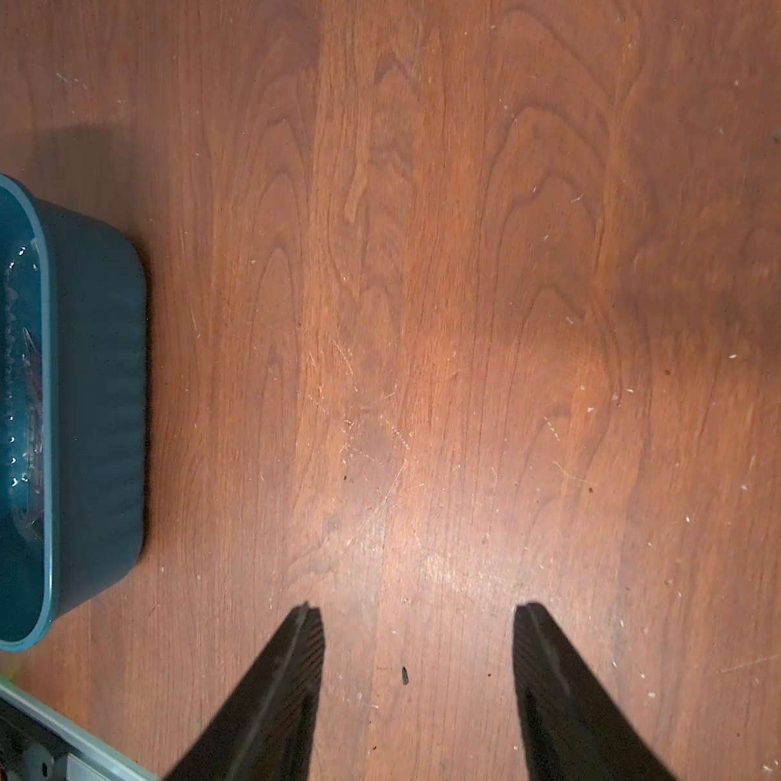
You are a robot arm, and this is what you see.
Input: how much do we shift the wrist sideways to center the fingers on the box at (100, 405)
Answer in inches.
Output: left by 7.1 in
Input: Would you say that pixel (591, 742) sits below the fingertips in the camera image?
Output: yes
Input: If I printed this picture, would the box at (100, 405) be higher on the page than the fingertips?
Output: yes
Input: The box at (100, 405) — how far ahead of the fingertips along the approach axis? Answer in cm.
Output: 14.8 cm
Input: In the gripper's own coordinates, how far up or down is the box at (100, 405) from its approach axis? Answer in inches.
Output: down by 1.2 in
